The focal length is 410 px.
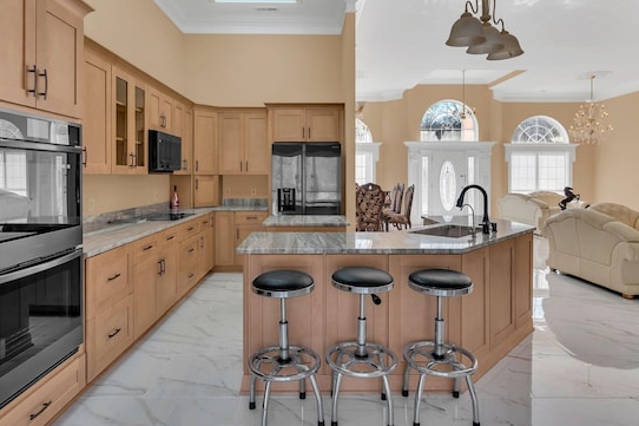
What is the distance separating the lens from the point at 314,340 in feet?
8.51

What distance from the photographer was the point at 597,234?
4.89 m

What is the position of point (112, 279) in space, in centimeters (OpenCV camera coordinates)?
(-139, 44, 272)

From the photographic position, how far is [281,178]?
5.08 meters

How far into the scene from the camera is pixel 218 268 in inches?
221

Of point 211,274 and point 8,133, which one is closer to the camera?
point 8,133

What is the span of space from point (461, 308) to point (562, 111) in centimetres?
1042

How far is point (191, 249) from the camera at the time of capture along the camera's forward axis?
4.55 meters

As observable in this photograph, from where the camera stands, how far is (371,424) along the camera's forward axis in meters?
2.28

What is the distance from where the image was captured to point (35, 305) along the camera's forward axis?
197 centimetres

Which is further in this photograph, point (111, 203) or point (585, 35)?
point (585, 35)

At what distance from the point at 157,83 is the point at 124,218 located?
141 cm

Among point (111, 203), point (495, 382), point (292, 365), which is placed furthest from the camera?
point (111, 203)

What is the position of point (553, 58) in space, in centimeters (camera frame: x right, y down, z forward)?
(424, -280, 744)

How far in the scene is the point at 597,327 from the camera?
3.78m

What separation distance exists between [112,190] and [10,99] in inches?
82.6

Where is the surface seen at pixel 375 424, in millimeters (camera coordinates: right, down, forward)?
(303, 1148, 2276)

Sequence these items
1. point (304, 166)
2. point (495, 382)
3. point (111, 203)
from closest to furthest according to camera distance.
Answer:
point (495, 382) → point (111, 203) → point (304, 166)

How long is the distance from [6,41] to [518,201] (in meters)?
9.90

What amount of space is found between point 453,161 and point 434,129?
0.96 metres

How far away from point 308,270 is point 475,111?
30.9 ft

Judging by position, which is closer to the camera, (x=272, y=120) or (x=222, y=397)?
(x=222, y=397)

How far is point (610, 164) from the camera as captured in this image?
10.5 m
